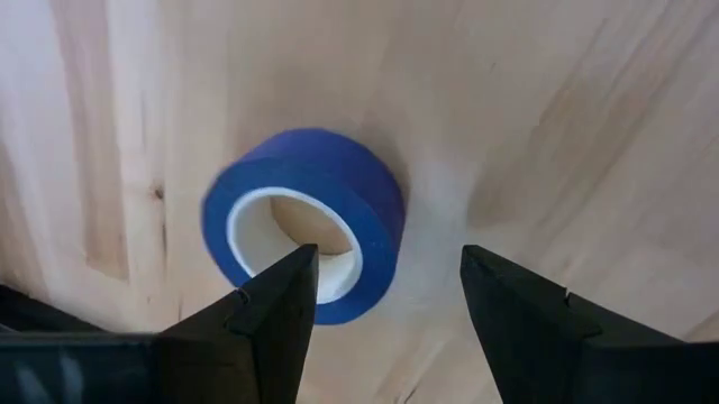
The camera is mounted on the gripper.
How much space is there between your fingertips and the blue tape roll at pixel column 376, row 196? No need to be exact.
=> The gap between the jaw tips and the blue tape roll at pixel column 376, row 196 is about 2 centimetres.
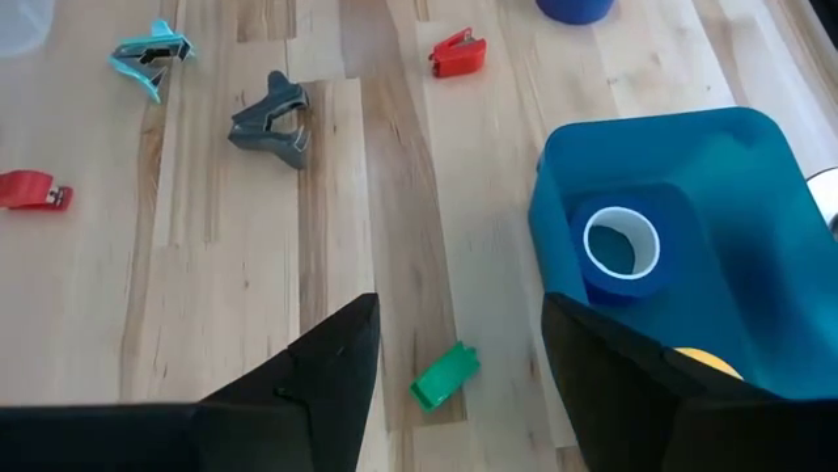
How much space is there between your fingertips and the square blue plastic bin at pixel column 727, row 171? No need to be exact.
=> The gap between the jaw tips and the square blue plastic bin at pixel column 727, row 171 is about 22 centimetres.
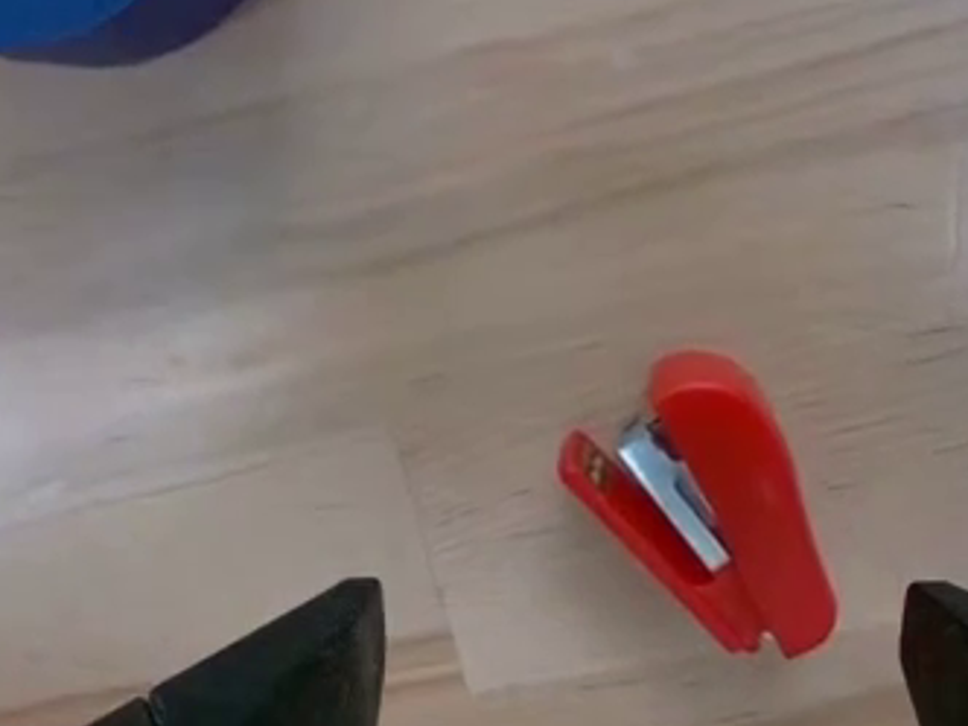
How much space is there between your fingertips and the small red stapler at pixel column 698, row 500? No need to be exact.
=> The gap between the jaw tips and the small red stapler at pixel column 698, row 500 is about 2 centimetres.
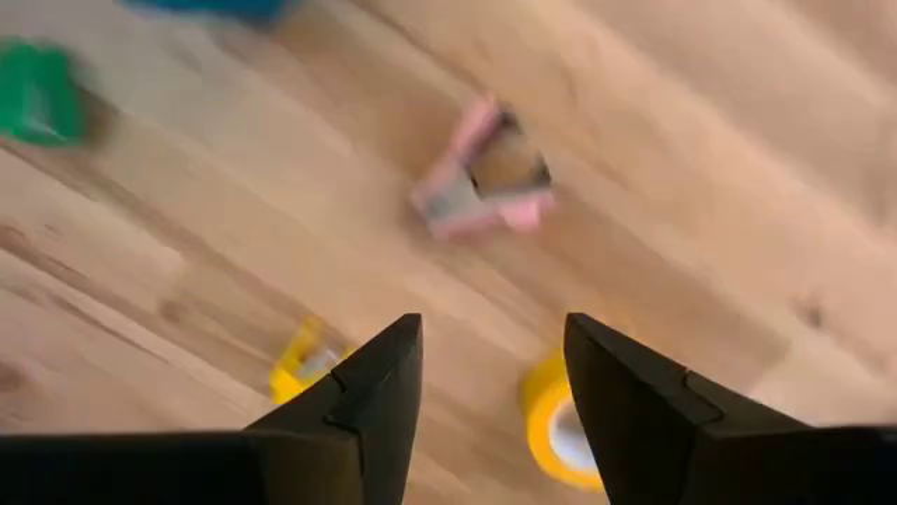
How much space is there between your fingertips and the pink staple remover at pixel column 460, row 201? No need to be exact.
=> The gap between the jaw tips and the pink staple remover at pixel column 460, row 201 is about 10 centimetres.
